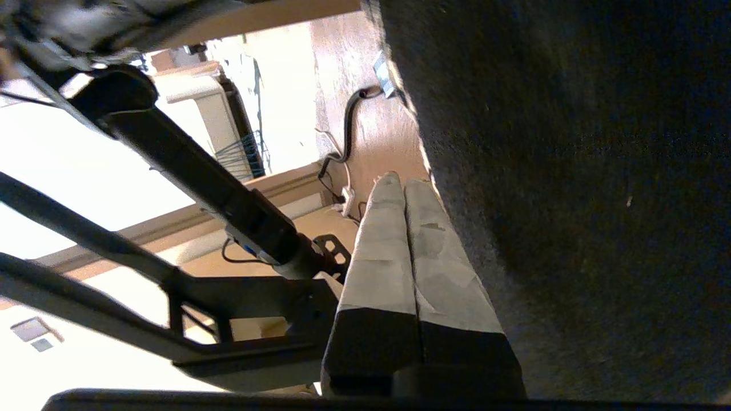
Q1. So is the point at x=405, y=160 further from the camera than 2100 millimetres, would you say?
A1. no

